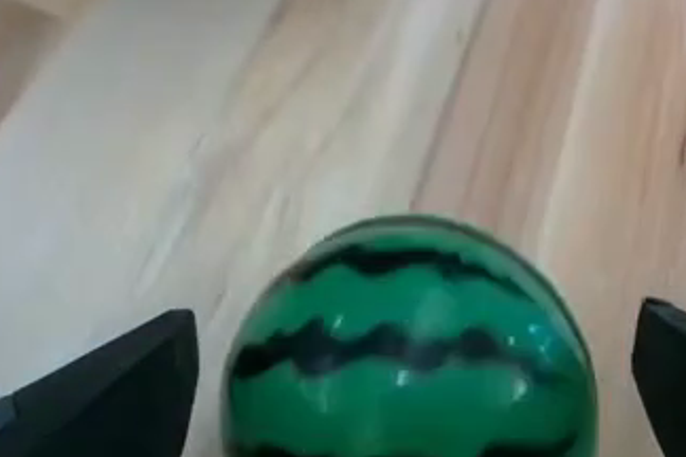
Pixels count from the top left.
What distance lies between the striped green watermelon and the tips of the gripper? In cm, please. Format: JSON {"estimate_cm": 2.1}
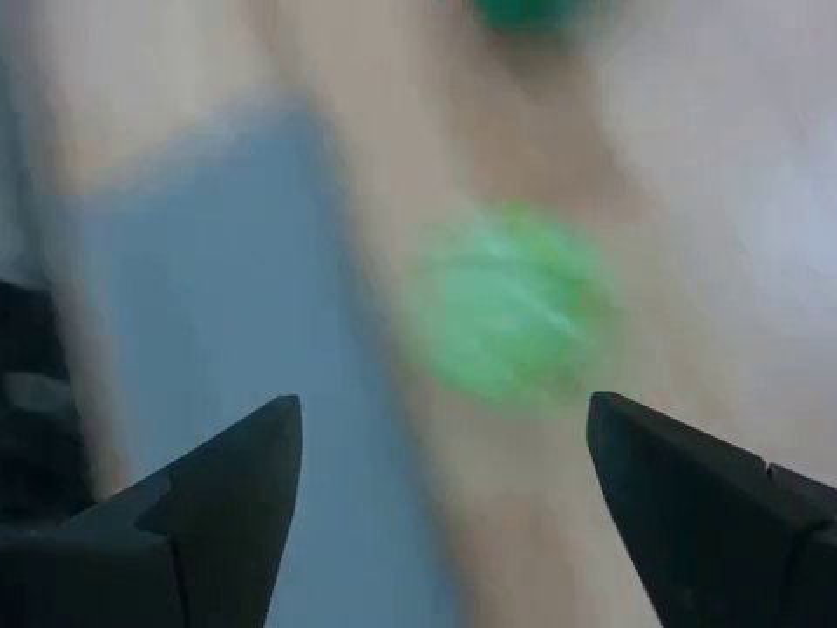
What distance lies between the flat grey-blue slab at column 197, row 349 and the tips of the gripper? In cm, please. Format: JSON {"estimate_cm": 13.2}
